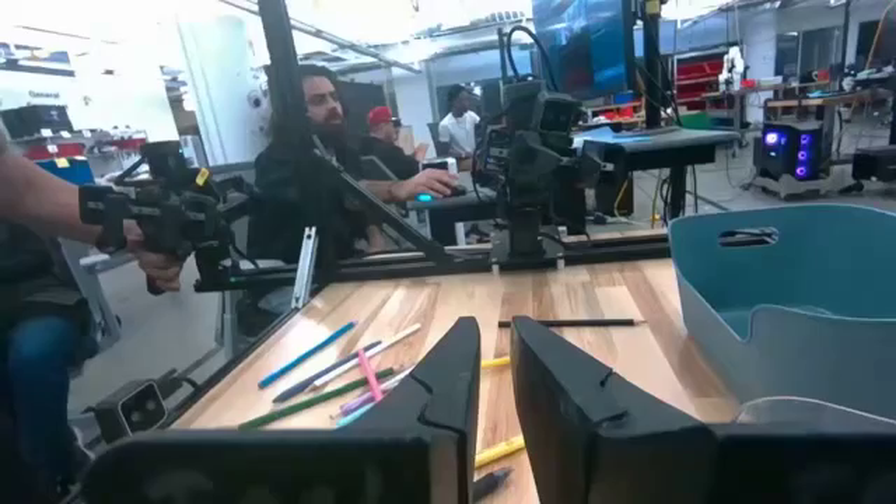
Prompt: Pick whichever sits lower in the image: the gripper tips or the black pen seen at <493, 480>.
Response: In the image, the black pen seen at <493, 480> appears lower than the gripper tips.

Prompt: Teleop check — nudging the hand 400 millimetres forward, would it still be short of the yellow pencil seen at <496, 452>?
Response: no

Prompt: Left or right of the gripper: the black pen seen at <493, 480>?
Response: For the black pen seen at <493, 480>, it's right.

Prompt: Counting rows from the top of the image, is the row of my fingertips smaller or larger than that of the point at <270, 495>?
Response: The row number is smaller for the fingertips.

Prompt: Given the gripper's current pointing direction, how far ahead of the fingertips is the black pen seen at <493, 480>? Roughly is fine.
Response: Around 0.15 metres forward.

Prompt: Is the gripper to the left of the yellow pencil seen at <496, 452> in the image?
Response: yes

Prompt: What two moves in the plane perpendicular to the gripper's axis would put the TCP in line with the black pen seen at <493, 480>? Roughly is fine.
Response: Move 0.02 metres right and 0.21 metres down.

